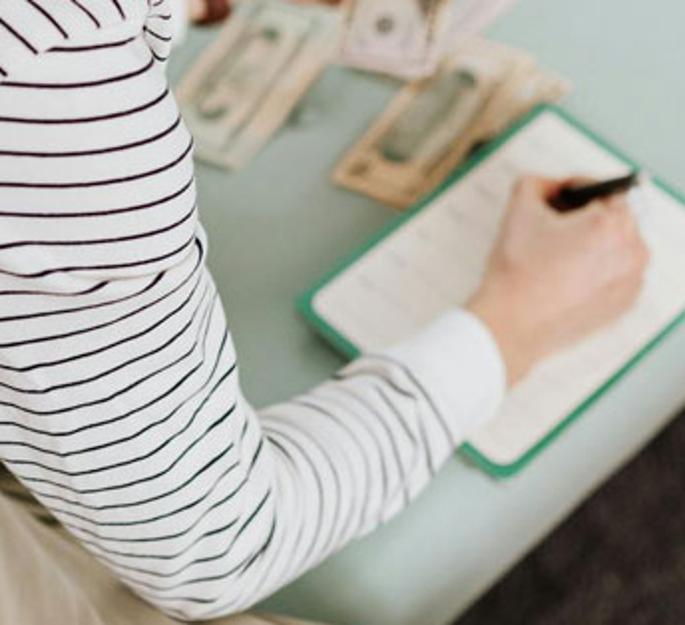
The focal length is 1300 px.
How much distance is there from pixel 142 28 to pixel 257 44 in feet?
2.22

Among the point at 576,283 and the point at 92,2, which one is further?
the point at 576,283

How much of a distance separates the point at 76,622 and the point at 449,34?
72 centimetres

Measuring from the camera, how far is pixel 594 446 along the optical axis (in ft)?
3.71

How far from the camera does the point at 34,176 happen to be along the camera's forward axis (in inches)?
23.7

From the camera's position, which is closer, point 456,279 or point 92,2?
point 92,2

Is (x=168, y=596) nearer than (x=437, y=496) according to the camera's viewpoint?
Yes

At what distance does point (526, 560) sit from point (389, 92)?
0.58 m

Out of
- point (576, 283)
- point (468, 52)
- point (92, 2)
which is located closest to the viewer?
point (92, 2)

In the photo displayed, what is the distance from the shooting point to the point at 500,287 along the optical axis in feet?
3.45

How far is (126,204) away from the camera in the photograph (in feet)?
2.06

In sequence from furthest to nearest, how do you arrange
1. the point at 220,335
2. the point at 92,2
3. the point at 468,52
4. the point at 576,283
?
the point at 468,52
the point at 576,283
the point at 220,335
the point at 92,2

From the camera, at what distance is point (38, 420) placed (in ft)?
2.29

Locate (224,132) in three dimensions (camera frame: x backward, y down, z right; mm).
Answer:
(-1270, -177, -116)

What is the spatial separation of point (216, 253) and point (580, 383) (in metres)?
0.35

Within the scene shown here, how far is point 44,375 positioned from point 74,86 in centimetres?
15

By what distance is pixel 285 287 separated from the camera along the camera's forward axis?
117 centimetres

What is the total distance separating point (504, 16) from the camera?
133cm

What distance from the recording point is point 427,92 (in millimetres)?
1276

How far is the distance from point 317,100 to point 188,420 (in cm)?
64

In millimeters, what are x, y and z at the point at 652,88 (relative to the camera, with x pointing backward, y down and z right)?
(-1257, -217, 299)

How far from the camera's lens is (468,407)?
98 cm

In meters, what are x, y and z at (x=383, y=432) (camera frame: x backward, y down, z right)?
(-0.94, 0.09, 0.03)
